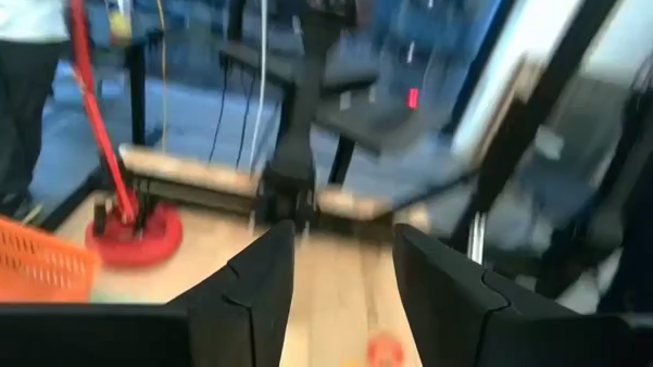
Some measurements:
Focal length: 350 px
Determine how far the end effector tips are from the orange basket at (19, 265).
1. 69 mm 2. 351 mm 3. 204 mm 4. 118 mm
2

